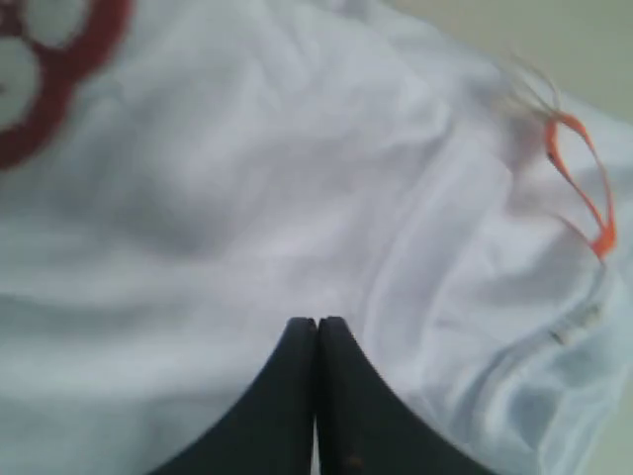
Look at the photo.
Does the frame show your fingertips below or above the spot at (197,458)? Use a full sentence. The fingertips appear above the spot at (197,458) in the frame.
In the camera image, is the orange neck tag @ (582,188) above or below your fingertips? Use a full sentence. The orange neck tag @ (582,188) appears above the fingertips in the camera image.
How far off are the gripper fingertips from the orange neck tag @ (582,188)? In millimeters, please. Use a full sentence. From the fingertips, the distance to the orange neck tag @ (582,188) comes to 135 millimeters.
